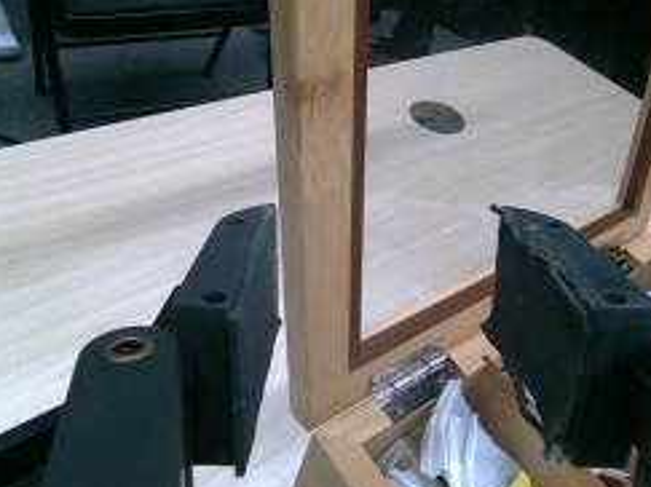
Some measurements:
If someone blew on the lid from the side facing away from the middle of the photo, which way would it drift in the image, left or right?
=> left
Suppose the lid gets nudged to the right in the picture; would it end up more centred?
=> no
